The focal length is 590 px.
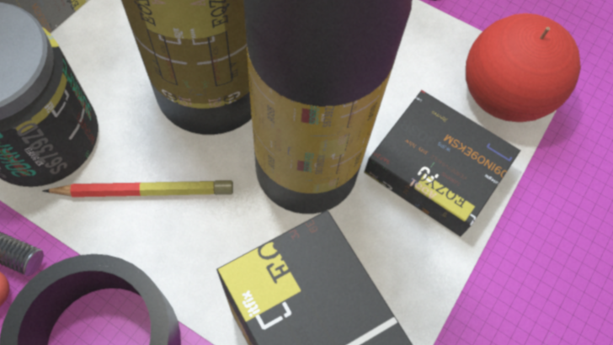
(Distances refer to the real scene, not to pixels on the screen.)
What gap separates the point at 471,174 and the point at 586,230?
9.7 centimetres

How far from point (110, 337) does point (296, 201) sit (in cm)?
15.2

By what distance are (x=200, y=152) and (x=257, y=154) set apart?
0.070m

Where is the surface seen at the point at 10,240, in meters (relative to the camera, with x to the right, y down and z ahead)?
(-0.195, 0.045, 0.382)

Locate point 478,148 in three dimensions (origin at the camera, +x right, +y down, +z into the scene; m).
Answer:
(0.121, -0.017, 0.420)

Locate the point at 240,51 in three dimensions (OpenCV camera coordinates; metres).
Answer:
(-0.041, -0.075, 0.366)

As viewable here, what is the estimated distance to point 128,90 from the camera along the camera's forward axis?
45.6 cm

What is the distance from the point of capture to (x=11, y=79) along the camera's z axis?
13.12 inches

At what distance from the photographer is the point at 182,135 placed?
0.442 meters

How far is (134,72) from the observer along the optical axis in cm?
46.2

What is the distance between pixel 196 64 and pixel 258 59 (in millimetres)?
94

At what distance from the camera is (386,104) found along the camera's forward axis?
462mm

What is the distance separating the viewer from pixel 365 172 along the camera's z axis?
17.11 inches

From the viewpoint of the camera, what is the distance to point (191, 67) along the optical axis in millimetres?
362

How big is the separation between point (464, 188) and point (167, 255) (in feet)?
0.684

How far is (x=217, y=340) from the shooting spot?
38.2cm

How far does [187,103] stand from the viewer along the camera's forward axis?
15.84 inches

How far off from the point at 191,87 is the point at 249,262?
147mm
